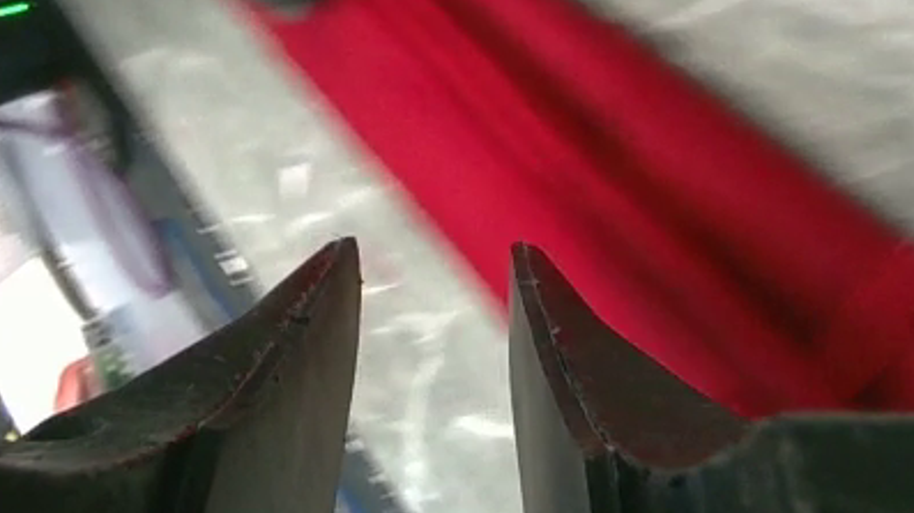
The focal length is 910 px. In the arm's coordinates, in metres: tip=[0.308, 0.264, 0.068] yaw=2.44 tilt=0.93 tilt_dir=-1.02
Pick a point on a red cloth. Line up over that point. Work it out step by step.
Red cloth: pixel (528, 125)
Going straight down, the gripper lands at: (601, 177)
Gap right in the image: about -0.018 m
Gap up in the image: about 0.003 m
Image right, in the arm's axes = (cos(yaw), sin(yaw)) = (cos(2.44), sin(2.44)) = (-0.764, 0.645)
Image up, in the arm's axes = (-sin(yaw), cos(yaw)) = (-0.645, -0.764)
Move = gap right * image right + gap up * image up = -0.018 * (-0.764, 0.645) + 0.003 * (-0.645, -0.764) = (0.012, -0.014) m
Goal = tip + move = (0.308, 0.264) + (0.012, -0.014) = (0.320, 0.250) m
Distance to move = sqrt(0.012^2 + (-0.014)^2) = 0.018 m
Lined up already (within 0.02 m)? 0.018 < 0.02, so yes
